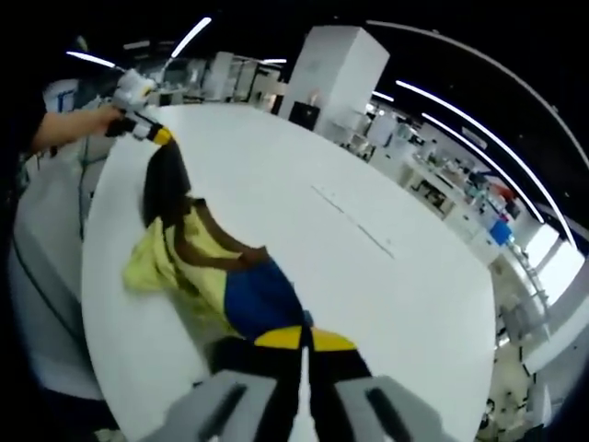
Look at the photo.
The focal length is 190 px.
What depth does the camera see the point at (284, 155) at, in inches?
Close to 25.9 inches.
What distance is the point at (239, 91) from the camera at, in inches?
155.9 inches or so.
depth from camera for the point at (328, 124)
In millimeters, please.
Depth: 2573 millimeters.
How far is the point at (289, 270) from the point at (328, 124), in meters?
Close to 2.898 meters.
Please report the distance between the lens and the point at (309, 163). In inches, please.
The point at (309, 163) sits about 26.2 inches away.
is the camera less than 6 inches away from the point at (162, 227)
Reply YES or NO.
NO.
